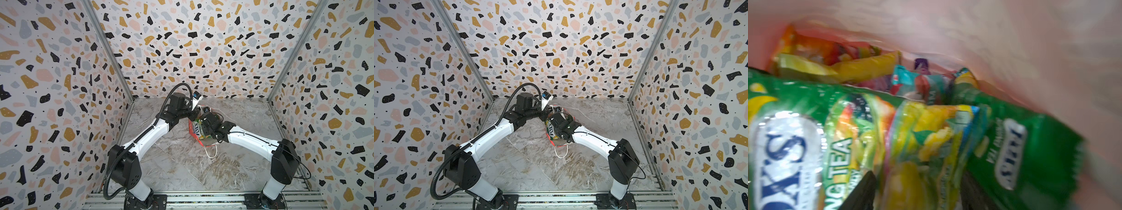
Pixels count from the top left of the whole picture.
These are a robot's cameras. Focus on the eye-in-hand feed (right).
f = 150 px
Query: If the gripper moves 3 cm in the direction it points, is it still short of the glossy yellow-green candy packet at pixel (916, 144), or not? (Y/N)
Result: N
